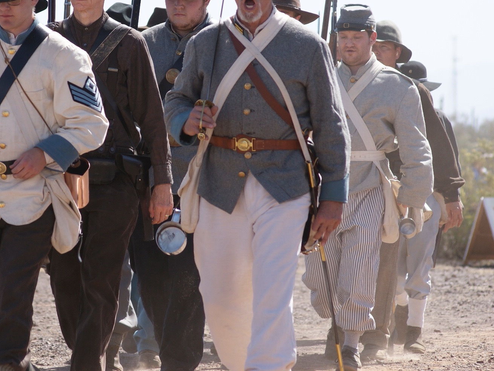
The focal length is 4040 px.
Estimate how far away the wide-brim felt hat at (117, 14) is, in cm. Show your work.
Edge pixels: (106, 11), (132, 11)
True size ≈ 12.7 cm
Apparent size = 132 - 106 = 26 px
Distance from the camera = focal length × true size / apparent size = 4040 × 12.7 / 26 = 1973.4 cm
